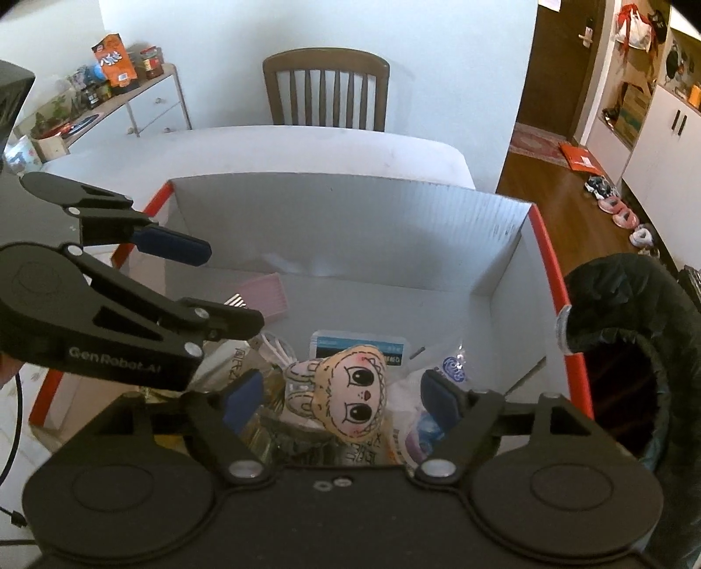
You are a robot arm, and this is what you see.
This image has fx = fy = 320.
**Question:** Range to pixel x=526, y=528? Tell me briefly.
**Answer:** Roughly 0.037 meters from the viewpoint.

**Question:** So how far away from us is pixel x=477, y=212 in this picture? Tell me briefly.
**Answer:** Approximately 0.212 meters.

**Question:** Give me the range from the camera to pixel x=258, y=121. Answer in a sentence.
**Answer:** Its depth is about 1.139 meters.

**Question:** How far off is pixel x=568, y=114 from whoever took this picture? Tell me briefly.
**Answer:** About 1.945 meters.

